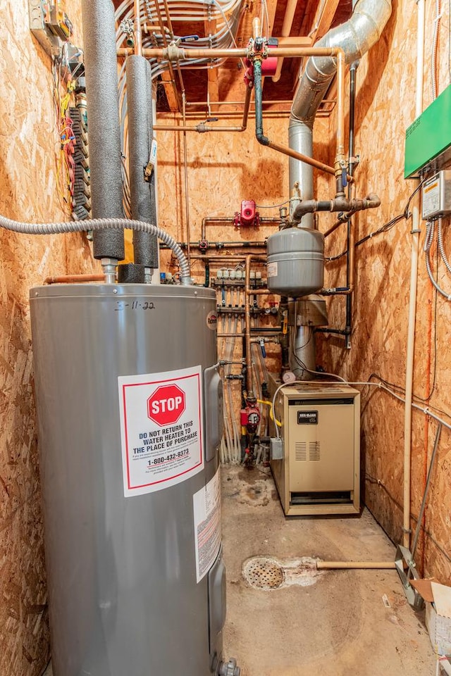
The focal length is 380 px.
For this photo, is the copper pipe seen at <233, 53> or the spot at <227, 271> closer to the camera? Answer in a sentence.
Looking at the copper pipe seen at <233, 53> and the spot at <227, 271>, what sits nearer the lens is the copper pipe seen at <233, 53>.
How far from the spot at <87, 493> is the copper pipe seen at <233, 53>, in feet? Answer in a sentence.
The direct distance between the copper pipe seen at <233, 53> and the spot at <87, 493> works out to 7.2 feet.
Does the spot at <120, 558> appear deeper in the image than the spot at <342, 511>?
No.
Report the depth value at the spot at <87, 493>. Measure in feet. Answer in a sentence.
The picture puts the spot at <87, 493> at a depth of 3.3 feet.
